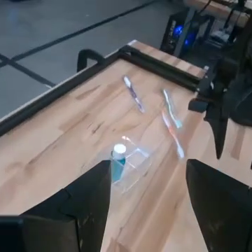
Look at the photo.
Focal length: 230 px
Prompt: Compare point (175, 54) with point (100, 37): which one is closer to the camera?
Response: Point (175, 54) sits closer.

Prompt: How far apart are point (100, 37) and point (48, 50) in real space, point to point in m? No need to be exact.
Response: My estimate is 0.8 meters.

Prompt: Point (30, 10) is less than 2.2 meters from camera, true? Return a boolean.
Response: false

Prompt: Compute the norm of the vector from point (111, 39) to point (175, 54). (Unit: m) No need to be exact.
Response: 1.1 meters

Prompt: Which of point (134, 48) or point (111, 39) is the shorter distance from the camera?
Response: That's point (134, 48).

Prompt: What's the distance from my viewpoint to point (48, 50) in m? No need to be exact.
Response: Point (48, 50) sits about 2.5 meters away.

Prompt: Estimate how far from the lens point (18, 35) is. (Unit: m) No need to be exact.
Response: Estimated at 2.6 meters.

